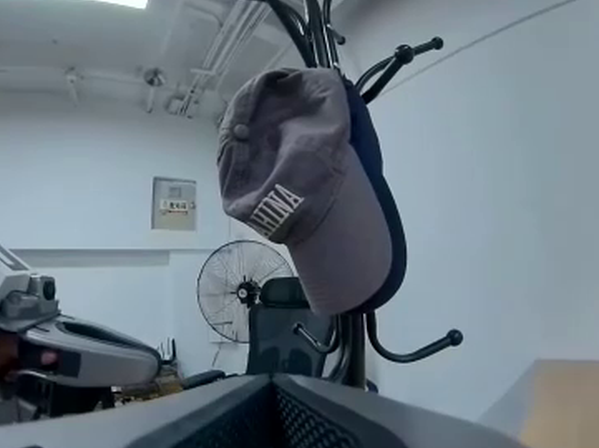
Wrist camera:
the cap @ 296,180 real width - 13.3 cm
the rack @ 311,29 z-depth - 32.9 cm
